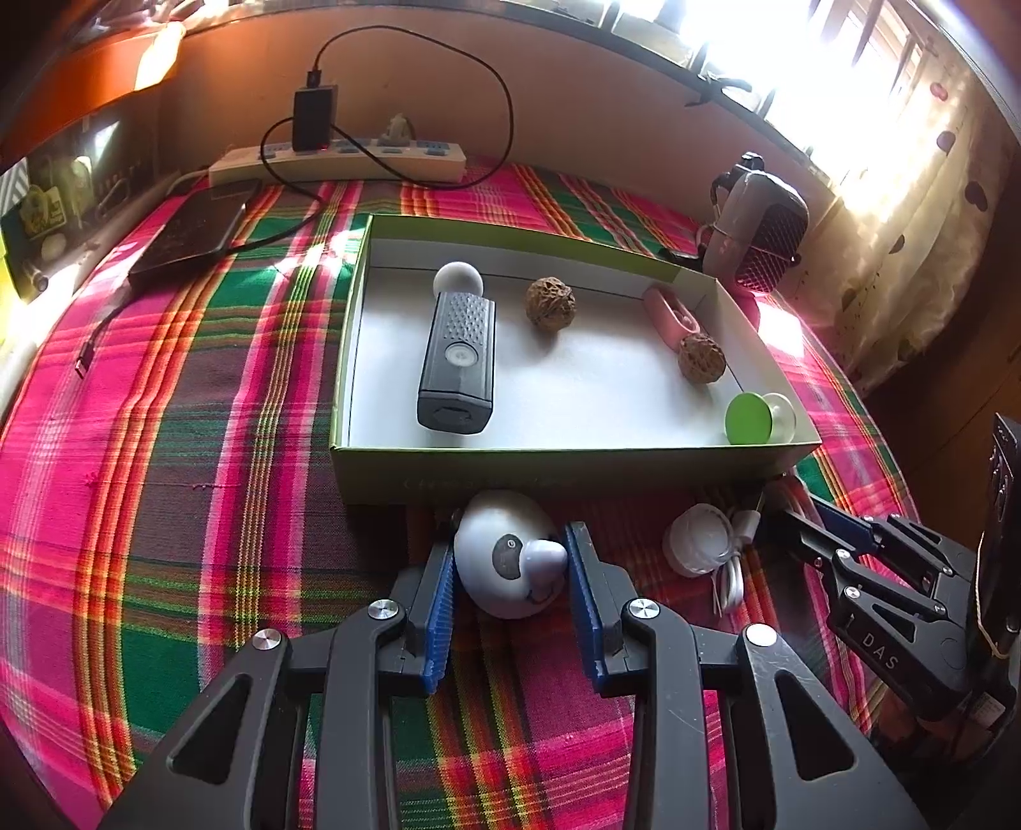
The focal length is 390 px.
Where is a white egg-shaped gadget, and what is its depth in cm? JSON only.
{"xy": [510, 562], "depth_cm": 10.4}
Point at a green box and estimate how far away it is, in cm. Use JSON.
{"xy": [562, 469], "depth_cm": 12.7}
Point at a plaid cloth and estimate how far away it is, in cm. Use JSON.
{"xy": [191, 479], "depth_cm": 11.2}
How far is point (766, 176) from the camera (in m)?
0.239
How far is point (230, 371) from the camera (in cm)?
14.3
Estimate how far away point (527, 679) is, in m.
0.108
